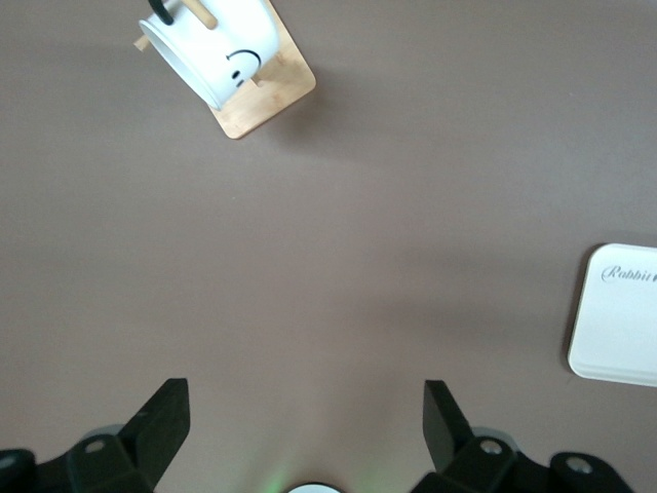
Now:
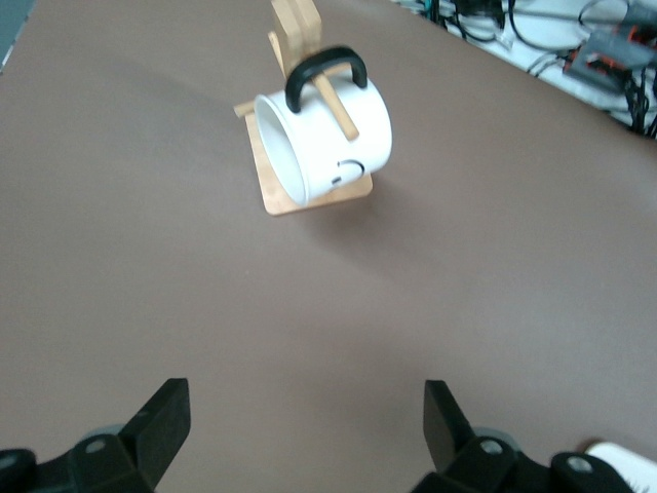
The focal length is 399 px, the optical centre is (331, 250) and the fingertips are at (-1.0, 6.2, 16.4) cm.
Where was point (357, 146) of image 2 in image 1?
[236, 34]
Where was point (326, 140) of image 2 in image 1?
[203, 38]
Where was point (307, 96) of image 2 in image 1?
[173, 5]
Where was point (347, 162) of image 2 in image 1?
[235, 53]
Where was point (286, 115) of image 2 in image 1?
[163, 29]
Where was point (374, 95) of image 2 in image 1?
out of view
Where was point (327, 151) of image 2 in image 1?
[210, 49]
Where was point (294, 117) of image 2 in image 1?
[169, 28]
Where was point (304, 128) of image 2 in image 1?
[181, 36]
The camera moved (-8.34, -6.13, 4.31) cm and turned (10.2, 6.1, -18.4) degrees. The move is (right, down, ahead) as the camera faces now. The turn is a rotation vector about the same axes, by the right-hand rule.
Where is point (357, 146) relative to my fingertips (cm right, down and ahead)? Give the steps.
Match in image 1: (236, 34)
Lens distortion: small
With the camera's turn undone = (236, 34) rotated by (-10.2, -6.1, 18.4) degrees = (259, 90)
Shift in x = 259 - 357 = -98 px
Pixels from centre = 259 - 331 = -72 px
Depth = (focal length * move right - pixels from centre * move ahead) / shift = (399 * (-8.34) - (-72) * 4.31) / (-98) = (-3327.66 - (-310.32)) / (-98) = -3017.34 / (-98) = 30.8 cm
Right of the camera = (x - centre x) * depth / focal length = (357 - 331) * 30.8 / 399 = 2.0 cm
Down from the camera = (y - centre y) * depth / focal length = (146 - 250) * 30.8 / 399 = -8.0 cm
From the fingertips = (right, down, depth) - fingertips = (2.0, -8.0, 30.8) - (-1.0, 6.2, 16.4) = (3.0, -14.2, 14.4) cm
Between the fingers? no
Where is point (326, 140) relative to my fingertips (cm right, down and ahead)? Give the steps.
Match in image 1: (203, 38)
Lens distortion: small
With the camera's turn undone = (203, 38) rotated by (-10.2, -6.1, 18.4) degrees = (228, 83)
Shift in x = 228 - 326 = -98 px
Pixels from centre = 228 - 331 = -103 px
Depth = (focal length * move right - pixels from centre * move ahead) / shift = (399 * (-8.34) - (-103) * 4.31) / (-98) = (-3327.66 - (-443.93)) / (-98) = -2883.73 / (-98) = 29.4 cm
Right of the camera = (x - centre x) * depth / focal length = (326 - 331) * 29.4 / 399 = -0.4 cm
Down from the camera = (y - centre y) * depth / focal length = (140 - 250) * 29.4 / 399 = -8.1 cm
From the fingertips = (right, down, depth) - fingertips = (-0.4, -8.1, 29.4) - (-1.0, 6.2, 16.4) = (0.6, -14.3, 13.0) cm
Between the fingers? no
